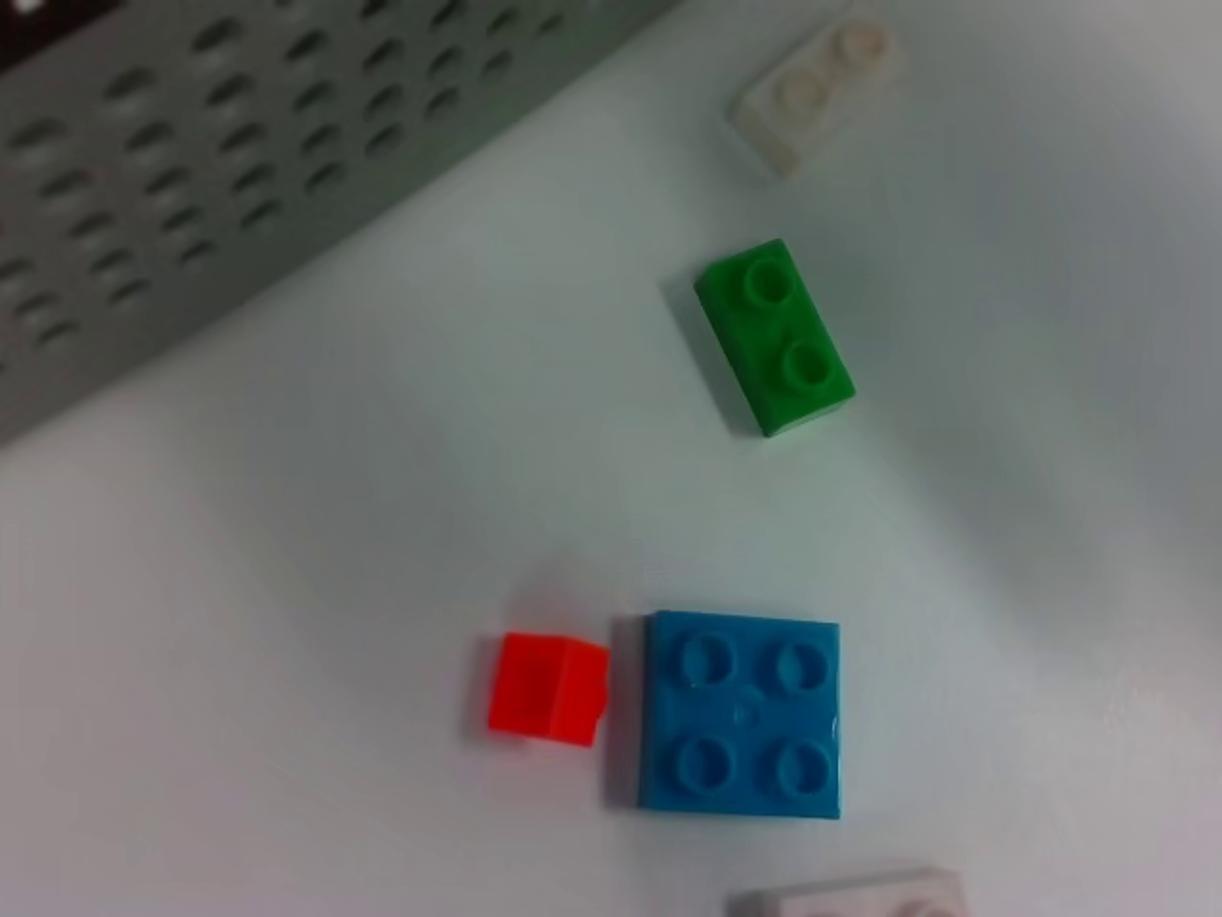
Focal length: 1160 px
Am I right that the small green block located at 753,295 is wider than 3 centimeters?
no
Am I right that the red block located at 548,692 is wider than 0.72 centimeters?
yes
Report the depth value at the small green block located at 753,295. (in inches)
approx. 7.8 inches
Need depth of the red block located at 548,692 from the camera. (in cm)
approx. 17.6 centimeters
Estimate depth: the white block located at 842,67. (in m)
approx. 0.212 meters
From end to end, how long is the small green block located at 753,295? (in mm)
approx. 31 millimeters
